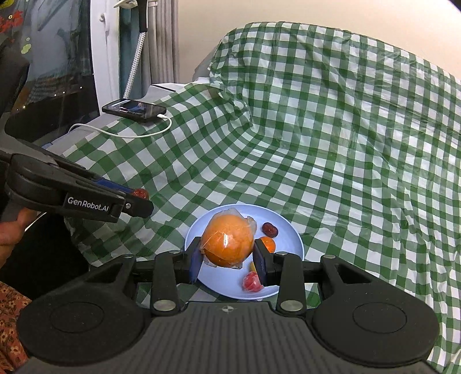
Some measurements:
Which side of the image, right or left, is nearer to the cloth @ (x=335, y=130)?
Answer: right
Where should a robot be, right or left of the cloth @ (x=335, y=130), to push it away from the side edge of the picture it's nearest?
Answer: right
